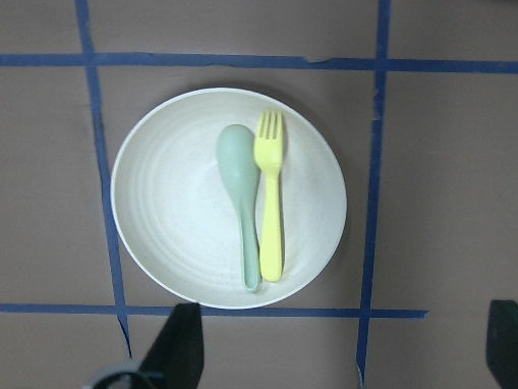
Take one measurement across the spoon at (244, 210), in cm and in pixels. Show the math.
Physical span ≈ 15.1 cm
Edge pixels: (232, 125), (256, 290)
Apparent span = √((256 − 232)² + (290 − 125)²) = 167 px
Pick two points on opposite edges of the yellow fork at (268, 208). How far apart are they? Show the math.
Physical span ≈ 15.2 cm
Edge pixels: (268, 111), (268, 279)
Apparent span = 279 − 111 = 168 px
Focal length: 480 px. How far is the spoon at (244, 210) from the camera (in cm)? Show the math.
Depth = focal length × physical span ÷ apparent span = 480 × 15.1 ÷ 167 = 43.4 cm
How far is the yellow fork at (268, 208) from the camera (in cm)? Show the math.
Depth = focal length × physical span ÷ apparent span = 480 × 15.2 ÷ 168 = 43.4 cm
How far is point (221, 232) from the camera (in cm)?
44.3
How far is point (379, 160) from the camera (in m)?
0.426
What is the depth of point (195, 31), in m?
0.388
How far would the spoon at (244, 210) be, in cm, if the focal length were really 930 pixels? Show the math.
Depth = focal length × physical span ÷ apparent span = 930 × 15.1 ÷ 167 = 84.1 cm
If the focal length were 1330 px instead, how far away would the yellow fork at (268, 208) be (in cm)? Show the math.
Depth = focal length × physical span ÷ apparent span = 1330 × 15.2 ÷ 168 = 120.3 cm
